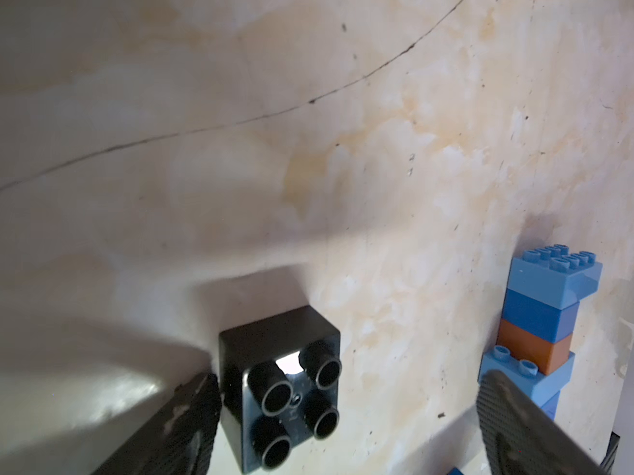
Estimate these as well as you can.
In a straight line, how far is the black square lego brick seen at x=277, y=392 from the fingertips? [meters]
0.020 m.
